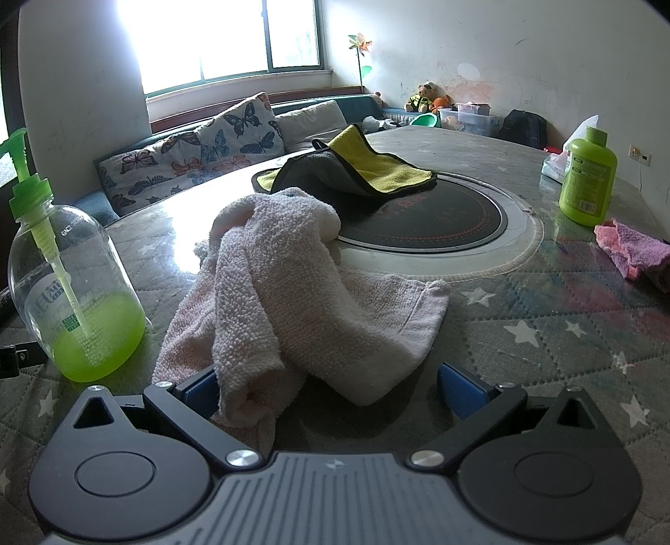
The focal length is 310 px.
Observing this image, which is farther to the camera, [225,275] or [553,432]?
[225,275]

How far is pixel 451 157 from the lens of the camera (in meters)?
0.519

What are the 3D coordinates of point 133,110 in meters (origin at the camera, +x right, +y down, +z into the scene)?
(-1.144, -0.950, 1.364)

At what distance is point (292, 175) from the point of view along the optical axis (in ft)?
1.129

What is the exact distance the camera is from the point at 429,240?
0.269 meters

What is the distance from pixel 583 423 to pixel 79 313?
223 millimetres

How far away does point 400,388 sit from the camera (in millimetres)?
144

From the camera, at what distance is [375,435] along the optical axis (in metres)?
0.124

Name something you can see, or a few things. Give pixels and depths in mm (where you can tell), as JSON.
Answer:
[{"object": "yellow-and-grey cloth", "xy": [369, 171]}, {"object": "crumpled pale pink towel", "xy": [292, 294], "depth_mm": 126}, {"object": "pink cloth", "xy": [635, 247]}, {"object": "opaque green bottle", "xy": [588, 179], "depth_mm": 254}, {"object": "round black cooktop", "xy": [440, 222], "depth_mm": 300}]

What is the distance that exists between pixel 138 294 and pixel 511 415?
0.264 m

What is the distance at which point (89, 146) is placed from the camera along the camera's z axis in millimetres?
1236

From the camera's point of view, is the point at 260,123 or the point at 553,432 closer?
the point at 553,432

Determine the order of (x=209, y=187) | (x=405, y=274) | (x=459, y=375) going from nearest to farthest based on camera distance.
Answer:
(x=459, y=375), (x=405, y=274), (x=209, y=187)

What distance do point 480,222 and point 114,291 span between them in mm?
321

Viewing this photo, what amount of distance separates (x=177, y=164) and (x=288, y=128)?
74.9cm

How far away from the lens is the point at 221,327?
111 millimetres

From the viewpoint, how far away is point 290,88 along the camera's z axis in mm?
2573

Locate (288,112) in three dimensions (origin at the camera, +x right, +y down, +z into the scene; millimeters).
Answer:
(-322, -1130, 2002)
